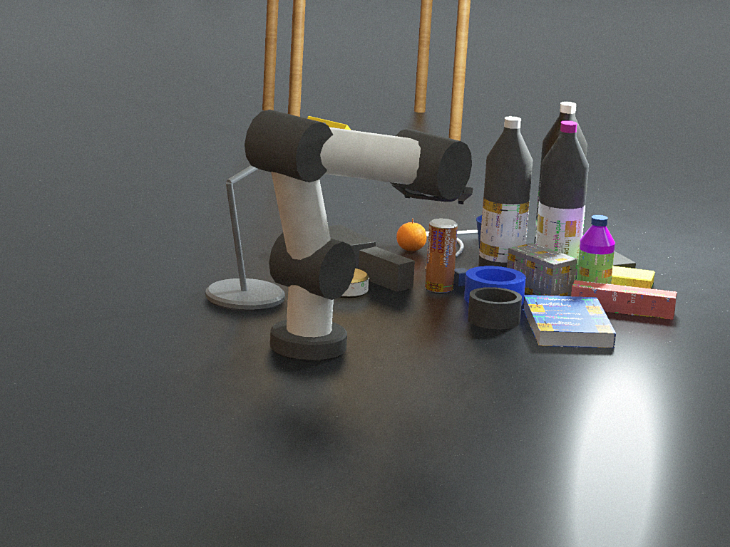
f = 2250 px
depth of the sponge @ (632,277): 14.1 feet
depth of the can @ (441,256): 13.7 feet
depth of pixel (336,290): 12.5 feet
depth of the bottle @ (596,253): 13.8 feet
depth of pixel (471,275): 13.7 feet
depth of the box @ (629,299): 13.6 feet
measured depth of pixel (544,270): 13.8 feet
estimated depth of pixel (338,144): 12.1 feet
